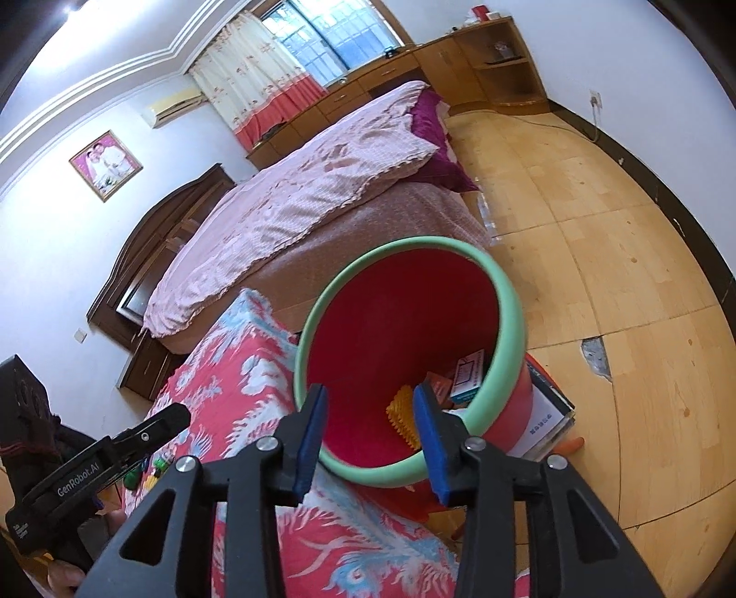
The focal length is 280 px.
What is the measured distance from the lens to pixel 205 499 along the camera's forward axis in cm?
6.0

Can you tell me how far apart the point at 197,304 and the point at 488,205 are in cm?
135.0

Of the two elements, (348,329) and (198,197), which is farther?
(198,197)

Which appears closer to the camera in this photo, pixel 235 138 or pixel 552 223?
pixel 552 223

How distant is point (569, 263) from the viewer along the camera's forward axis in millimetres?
727

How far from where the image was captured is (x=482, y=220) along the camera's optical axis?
106.0 centimetres

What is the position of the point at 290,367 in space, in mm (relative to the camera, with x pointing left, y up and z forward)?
(97, -59, 335)

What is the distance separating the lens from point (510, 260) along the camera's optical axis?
0.872m

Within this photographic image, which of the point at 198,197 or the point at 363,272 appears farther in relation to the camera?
the point at 198,197

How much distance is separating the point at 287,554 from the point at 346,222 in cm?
65.3

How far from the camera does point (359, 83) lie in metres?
2.043

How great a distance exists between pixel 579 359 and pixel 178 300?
1696 millimetres

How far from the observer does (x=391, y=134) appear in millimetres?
605

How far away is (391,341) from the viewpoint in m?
0.390

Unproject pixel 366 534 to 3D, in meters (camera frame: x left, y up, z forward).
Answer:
(0.002, -0.149, 0.154)

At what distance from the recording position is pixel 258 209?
1263mm

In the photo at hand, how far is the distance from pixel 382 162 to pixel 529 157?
3.716ft

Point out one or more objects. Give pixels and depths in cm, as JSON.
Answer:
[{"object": "red bin", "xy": [405, 331], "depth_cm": 38.7}]
